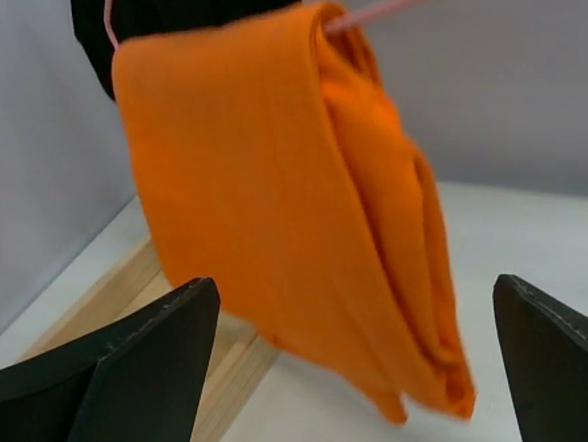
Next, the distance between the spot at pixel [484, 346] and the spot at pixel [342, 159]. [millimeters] 345 millimetres.
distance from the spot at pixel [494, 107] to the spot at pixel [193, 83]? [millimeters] 458 millimetres.
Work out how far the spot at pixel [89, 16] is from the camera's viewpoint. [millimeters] 543 millimetres.
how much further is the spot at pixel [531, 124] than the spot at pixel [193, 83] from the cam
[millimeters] 328 millimetres.
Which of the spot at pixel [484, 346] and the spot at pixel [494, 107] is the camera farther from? The spot at pixel [494, 107].
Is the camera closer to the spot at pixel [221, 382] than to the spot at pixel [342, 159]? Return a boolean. False
